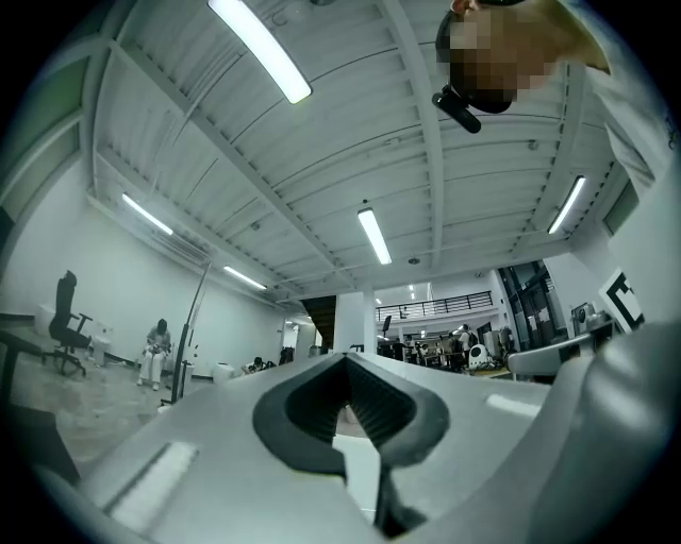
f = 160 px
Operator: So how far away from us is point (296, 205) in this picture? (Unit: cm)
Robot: Around 201.7 centimetres.
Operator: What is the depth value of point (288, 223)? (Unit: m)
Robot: It's 2.057 metres away.
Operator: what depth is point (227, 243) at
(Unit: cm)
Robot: Maybe 267.3 centimetres.
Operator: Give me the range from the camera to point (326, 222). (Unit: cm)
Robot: Roughly 228.1 centimetres from the viewpoint.
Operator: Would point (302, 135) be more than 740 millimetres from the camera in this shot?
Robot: yes
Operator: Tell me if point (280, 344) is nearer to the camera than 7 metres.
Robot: yes
